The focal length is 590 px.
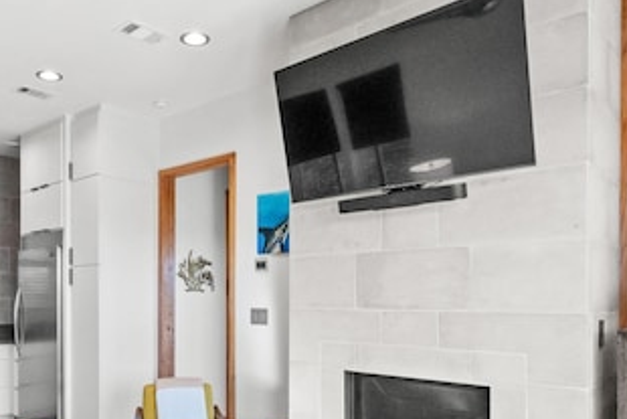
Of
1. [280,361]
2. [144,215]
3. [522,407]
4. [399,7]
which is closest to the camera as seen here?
[522,407]

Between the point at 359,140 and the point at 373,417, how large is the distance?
135 cm

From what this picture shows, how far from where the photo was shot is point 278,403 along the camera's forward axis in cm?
395

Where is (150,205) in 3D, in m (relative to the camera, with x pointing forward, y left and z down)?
(4.85, 1.39, -0.03)

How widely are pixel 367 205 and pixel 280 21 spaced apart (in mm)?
1220

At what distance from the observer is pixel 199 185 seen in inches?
201

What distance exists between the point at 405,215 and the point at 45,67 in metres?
2.58

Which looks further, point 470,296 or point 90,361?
point 90,361

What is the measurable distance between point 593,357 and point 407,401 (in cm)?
83

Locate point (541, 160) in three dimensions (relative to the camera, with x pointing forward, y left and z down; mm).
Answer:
(2492, -862, -168)

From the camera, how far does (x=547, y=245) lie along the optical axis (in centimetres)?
243

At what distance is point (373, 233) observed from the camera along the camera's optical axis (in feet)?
9.50

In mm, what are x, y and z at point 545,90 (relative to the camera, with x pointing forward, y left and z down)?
(2535, -875, -442)

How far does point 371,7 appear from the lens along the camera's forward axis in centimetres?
303

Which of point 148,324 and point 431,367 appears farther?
point 148,324

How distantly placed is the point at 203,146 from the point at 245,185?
0.59 m

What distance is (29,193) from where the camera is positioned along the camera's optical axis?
509 centimetres

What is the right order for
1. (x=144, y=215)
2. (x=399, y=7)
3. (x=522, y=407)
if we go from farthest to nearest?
1. (x=144, y=215)
2. (x=399, y=7)
3. (x=522, y=407)

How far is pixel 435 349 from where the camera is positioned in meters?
2.64

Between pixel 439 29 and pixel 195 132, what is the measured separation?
2.58 metres

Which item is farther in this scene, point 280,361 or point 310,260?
point 280,361

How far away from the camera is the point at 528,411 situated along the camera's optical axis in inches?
94.0

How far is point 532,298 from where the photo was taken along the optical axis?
7.99 ft
